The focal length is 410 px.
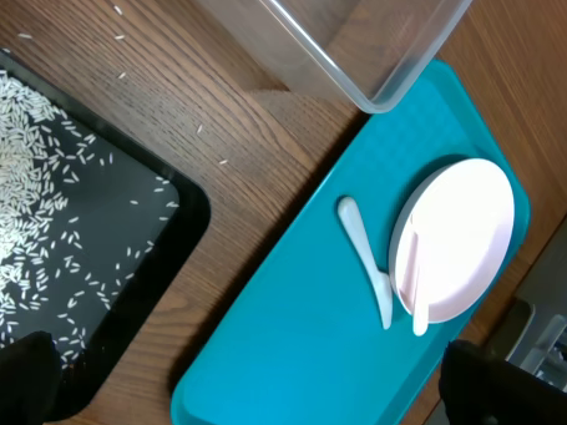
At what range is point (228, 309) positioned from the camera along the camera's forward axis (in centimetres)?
35.0

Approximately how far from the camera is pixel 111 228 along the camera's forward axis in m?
0.279

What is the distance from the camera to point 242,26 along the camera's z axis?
27.5 cm

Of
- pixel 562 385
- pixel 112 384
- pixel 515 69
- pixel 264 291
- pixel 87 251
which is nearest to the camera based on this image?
pixel 87 251

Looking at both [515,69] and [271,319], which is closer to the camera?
[271,319]

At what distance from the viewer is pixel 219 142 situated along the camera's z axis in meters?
0.306

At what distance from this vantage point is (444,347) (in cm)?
51.3

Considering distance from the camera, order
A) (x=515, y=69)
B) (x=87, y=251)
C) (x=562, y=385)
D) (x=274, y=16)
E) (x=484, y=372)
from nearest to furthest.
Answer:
1. (x=484, y=372)
2. (x=274, y=16)
3. (x=87, y=251)
4. (x=515, y=69)
5. (x=562, y=385)

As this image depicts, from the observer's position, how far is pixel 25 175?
0.242 m

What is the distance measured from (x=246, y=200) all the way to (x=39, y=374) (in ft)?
0.830

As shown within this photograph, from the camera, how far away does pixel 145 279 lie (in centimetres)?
29.2

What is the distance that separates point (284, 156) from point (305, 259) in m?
0.101

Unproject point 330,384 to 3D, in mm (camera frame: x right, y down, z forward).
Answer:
(50, 186, 443)

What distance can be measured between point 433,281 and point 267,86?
0.965 feet

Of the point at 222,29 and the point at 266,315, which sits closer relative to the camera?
the point at 222,29

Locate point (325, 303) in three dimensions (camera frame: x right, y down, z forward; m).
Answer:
(0.041, 0.090, 0.406)

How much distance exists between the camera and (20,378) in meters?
0.076

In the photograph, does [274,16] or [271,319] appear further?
[271,319]

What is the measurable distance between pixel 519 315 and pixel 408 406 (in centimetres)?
20.2

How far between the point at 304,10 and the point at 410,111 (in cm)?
14.4

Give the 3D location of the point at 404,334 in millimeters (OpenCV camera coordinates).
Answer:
(139, 142, 484)

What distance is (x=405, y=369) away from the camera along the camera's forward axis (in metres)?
0.504

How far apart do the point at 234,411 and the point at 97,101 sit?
0.991 feet
